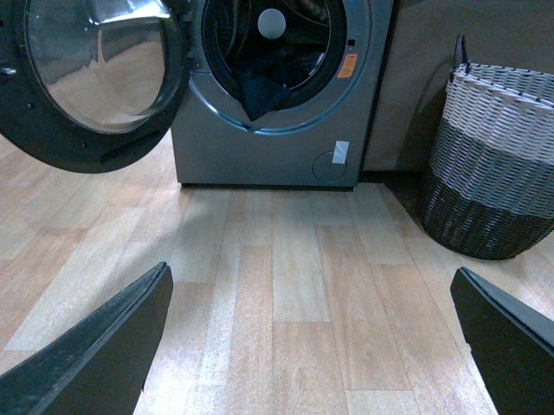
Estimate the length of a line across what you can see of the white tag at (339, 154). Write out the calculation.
Actual span ≈ 7.5 cm
Edges: (338, 163), (342, 141)
Apparent span = √((342 - 338)² + (163 - 141)²) = 22 px
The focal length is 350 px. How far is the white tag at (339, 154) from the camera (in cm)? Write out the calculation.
Distance = focal length · actual span / apparent span = 350 · 7.5 / 22 = 119.3 cm
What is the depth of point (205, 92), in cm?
99.5
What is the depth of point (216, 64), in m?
0.961
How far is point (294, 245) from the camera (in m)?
0.967
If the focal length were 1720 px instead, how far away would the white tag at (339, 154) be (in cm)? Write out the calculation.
Distance = focal length · actual span / apparent span = 1720 · 7.5 / 22 = 586.4 cm
